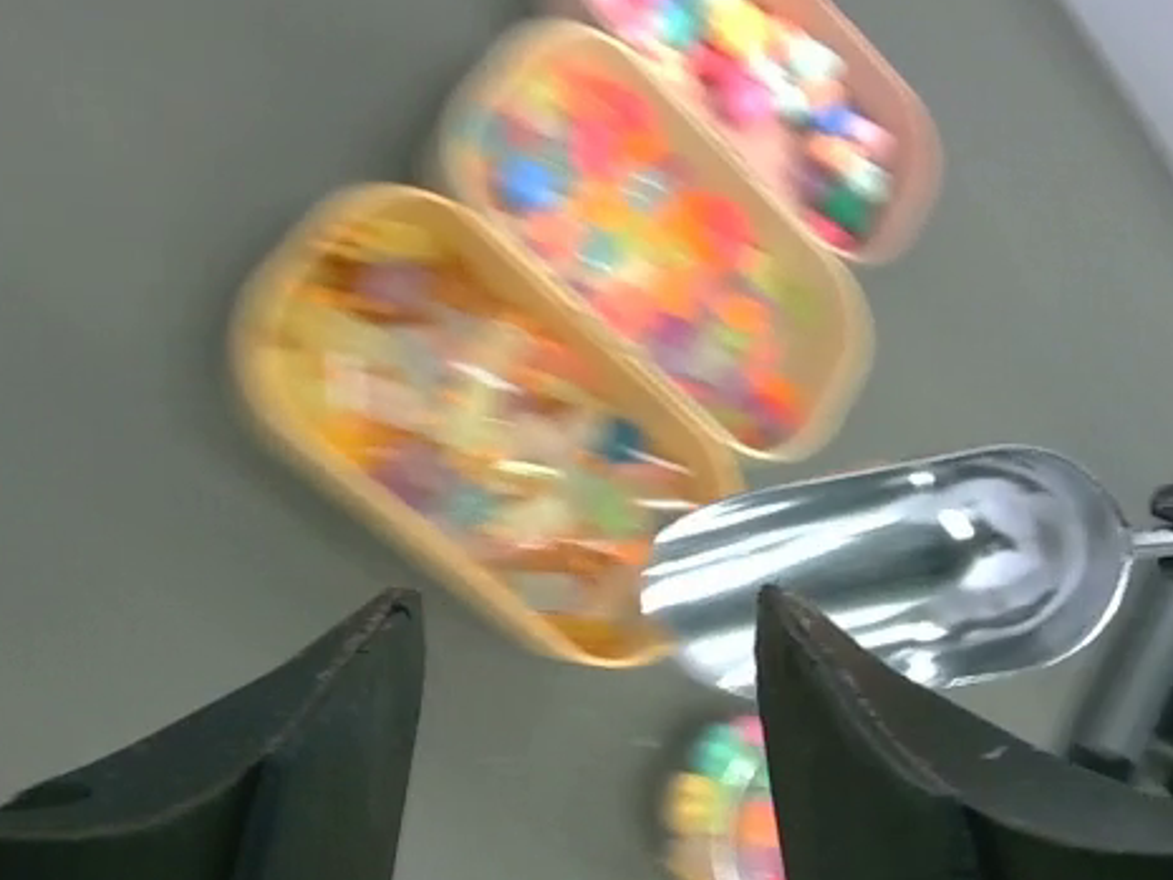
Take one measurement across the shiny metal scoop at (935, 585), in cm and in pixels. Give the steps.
True size: about 5.5 cm
Edge pixels: (912, 463), (954, 684)
Size in pixels = sqrt((954 - 912)^2 + (684 - 463)^2) = 225 px
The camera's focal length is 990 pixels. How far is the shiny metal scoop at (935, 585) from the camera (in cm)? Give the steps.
Distance from the camera = focal length * true size / size in pixels = 990 * 5.5 / 225 = 24.2 cm
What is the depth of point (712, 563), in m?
0.26
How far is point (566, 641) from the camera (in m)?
0.36
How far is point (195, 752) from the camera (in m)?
0.09
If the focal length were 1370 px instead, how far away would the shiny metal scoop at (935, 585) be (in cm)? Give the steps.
Distance from the camera = focal length * true size / size in pixels = 1370 * 5.5 / 225 = 33.5 cm
